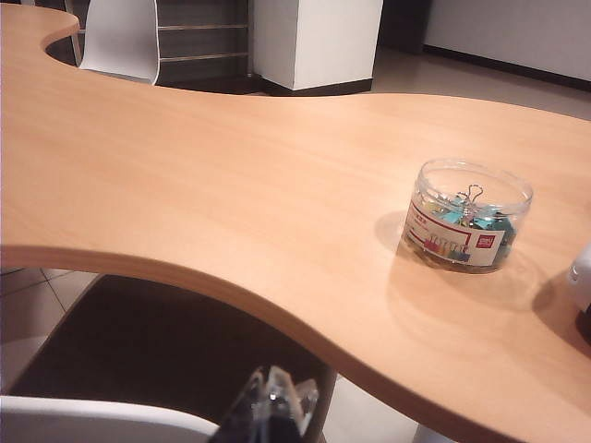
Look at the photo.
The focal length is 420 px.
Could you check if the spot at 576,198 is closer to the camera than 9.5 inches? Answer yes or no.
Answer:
No
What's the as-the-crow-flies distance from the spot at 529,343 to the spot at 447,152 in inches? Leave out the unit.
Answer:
13.6
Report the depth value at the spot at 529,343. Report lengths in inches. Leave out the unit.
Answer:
11.9
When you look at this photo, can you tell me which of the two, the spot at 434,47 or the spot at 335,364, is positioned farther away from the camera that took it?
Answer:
spot at 434,47
